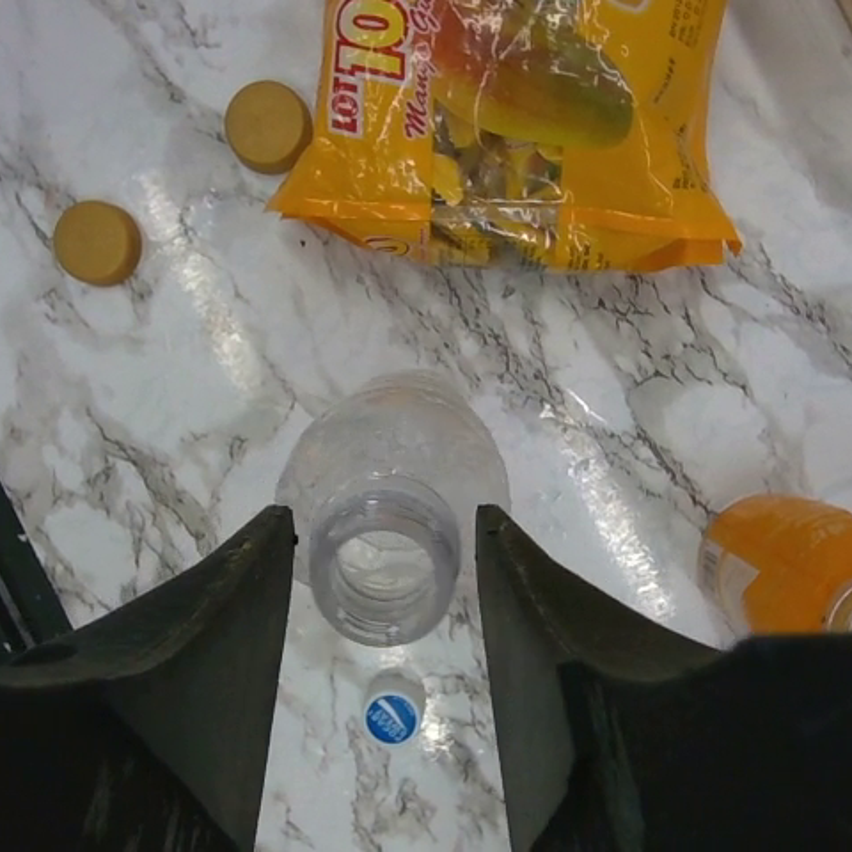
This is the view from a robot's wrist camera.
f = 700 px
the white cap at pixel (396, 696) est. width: 1.1 inches
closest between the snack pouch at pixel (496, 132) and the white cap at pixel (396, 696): The snack pouch
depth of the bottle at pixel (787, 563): 10.0 inches
